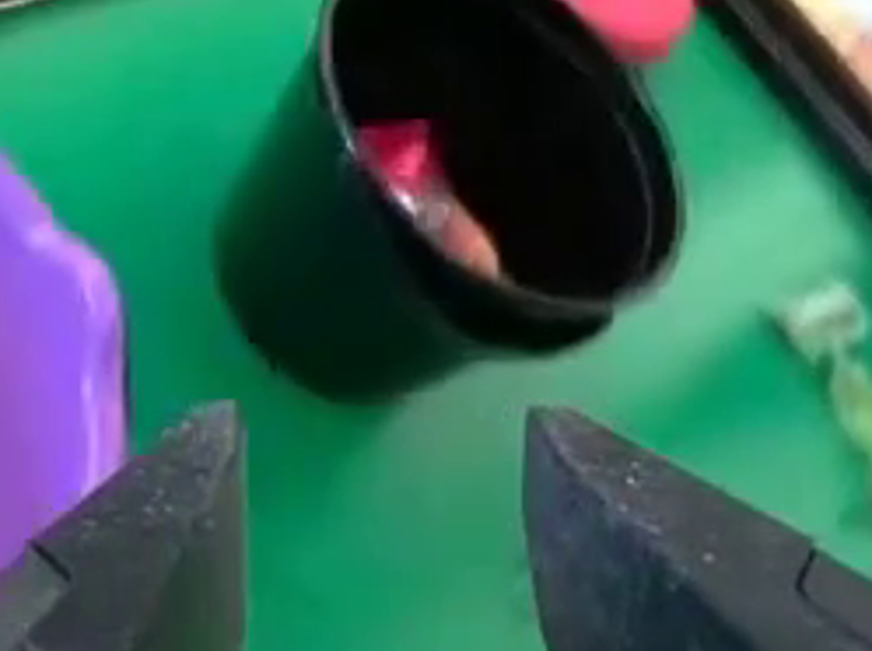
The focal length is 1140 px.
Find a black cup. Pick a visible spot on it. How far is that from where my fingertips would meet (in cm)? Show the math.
Where the fingertips would meet: at (391, 454), depth ≈ 11.0 cm
Black cup: at (460, 50), depth ≈ 43.6 cm
Forward = object depth − fingertip depth = 43.6 − 11.0 = 32.6 cm
Right of the fingertips ≈ 5.7 cm
Down from the fingertips ≈ -9.8 cm
Distance = √(forward² + right² + down²) = √(32.6² + 5.7² + (-9.8)²) = 34.5 cm
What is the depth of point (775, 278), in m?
0.601
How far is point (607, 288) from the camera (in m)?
0.393
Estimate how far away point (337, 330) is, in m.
0.383
